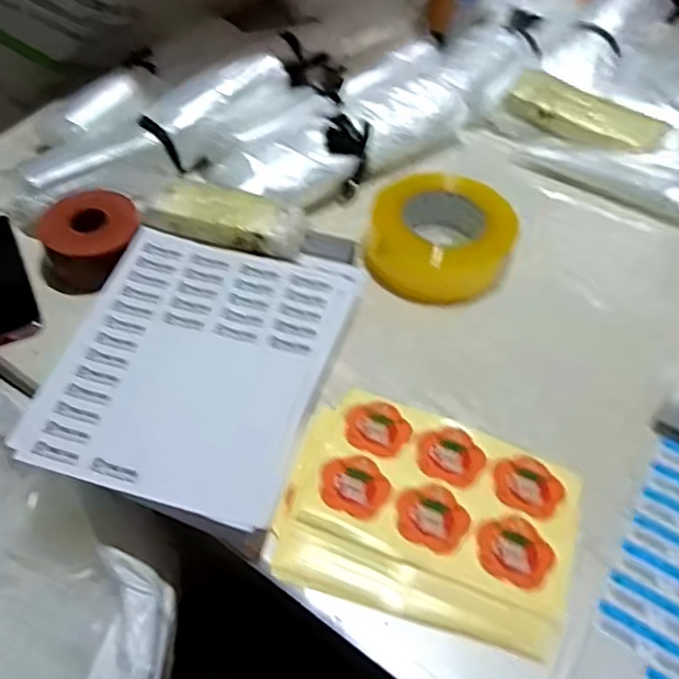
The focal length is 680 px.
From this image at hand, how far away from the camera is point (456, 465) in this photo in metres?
0.55

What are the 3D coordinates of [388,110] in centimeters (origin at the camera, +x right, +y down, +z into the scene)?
(5.0, -25.5, 77.4)

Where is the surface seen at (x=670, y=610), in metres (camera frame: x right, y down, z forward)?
(0.222, 0.187, 0.510)

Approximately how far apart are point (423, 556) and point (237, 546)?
135 millimetres

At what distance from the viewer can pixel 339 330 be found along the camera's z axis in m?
0.60

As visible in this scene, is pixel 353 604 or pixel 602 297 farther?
pixel 602 297

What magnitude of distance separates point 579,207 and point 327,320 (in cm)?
34.3

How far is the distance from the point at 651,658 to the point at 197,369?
37.5 centimetres

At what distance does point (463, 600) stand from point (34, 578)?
35.2 centimetres

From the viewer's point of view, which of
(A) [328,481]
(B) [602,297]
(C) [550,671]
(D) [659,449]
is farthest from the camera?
(B) [602,297]

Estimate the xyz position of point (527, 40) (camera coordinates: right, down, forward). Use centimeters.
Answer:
(23.1, -38.0, 91.5)

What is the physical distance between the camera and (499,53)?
876 millimetres

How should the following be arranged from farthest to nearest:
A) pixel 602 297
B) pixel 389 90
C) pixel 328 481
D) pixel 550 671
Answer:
pixel 389 90 → pixel 602 297 → pixel 328 481 → pixel 550 671

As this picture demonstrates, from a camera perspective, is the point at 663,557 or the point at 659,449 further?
the point at 659,449

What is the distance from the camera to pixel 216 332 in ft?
1.89

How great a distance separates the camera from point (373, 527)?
0.51 meters

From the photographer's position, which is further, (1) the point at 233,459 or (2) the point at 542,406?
(2) the point at 542,406

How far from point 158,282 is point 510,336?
1.062ft

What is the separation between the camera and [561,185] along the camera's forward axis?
79.5cm

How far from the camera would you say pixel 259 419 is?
54.1 centimetres

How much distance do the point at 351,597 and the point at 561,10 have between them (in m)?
0.81

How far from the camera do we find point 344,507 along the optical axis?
0.52 meters

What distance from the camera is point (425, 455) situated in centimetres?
55.3
